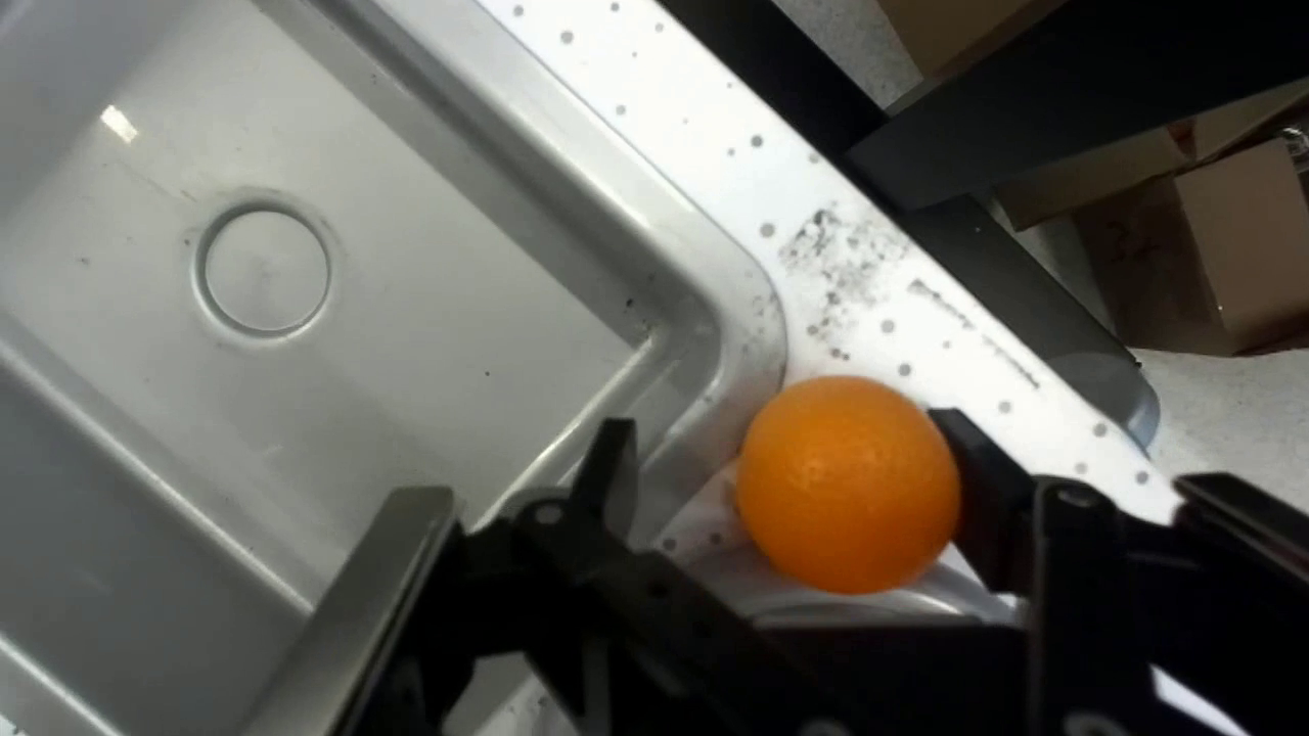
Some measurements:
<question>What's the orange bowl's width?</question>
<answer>I'd put it at 4.2 centimeters.</answer>
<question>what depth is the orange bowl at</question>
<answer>The camera is 13.6 centimeters from the orange bowl.</answer>
